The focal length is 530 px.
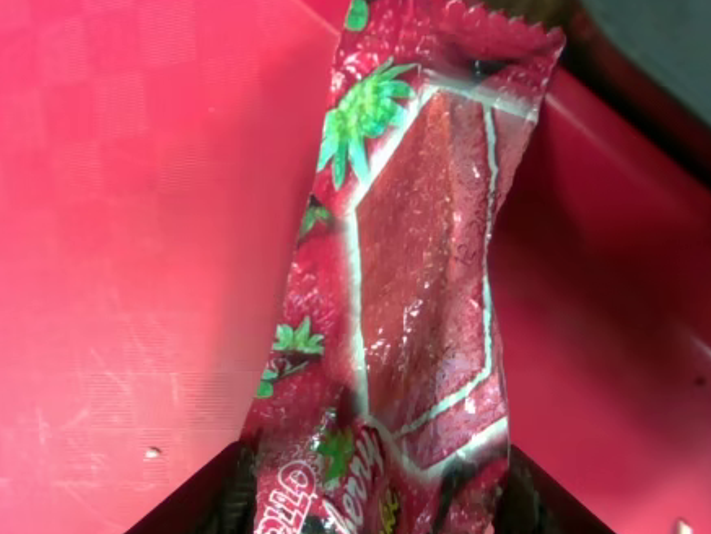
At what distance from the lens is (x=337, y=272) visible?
0.263 feet

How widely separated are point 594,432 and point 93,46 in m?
0.13

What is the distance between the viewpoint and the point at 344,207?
78 millimetres

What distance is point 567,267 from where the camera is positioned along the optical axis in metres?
0.09

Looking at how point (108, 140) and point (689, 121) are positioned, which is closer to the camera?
point (689, 121)

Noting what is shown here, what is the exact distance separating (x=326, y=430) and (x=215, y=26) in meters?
0.08

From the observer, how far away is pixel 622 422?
0.09 m

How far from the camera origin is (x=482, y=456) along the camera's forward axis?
3.08 inches

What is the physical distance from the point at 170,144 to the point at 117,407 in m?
0.06

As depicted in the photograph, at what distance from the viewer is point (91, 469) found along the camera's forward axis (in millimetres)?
123

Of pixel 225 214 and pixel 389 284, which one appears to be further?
pixel 225 214

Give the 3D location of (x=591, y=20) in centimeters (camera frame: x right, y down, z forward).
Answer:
(4.0, -4.2, 8.9)

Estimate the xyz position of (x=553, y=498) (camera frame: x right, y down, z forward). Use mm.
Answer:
(27, 31, 69)

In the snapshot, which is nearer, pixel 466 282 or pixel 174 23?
pixel 466 282

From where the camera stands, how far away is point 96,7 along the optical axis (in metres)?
0.11

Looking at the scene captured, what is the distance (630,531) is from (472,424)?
44mm

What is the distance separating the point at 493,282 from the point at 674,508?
0.05 metres

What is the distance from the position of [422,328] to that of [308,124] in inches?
1.90

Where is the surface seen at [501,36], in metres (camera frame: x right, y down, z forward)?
(0.020, -0.032, 0.072)

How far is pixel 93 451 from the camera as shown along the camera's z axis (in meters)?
0.12

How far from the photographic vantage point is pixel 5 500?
13.0cm
